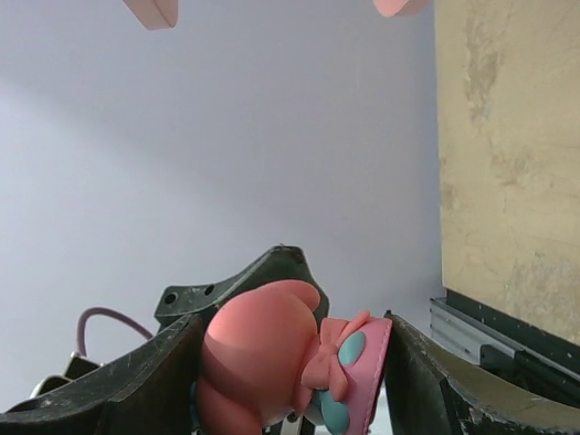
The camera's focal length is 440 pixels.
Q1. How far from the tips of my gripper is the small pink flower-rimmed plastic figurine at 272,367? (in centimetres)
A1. Approximately 3.6cm

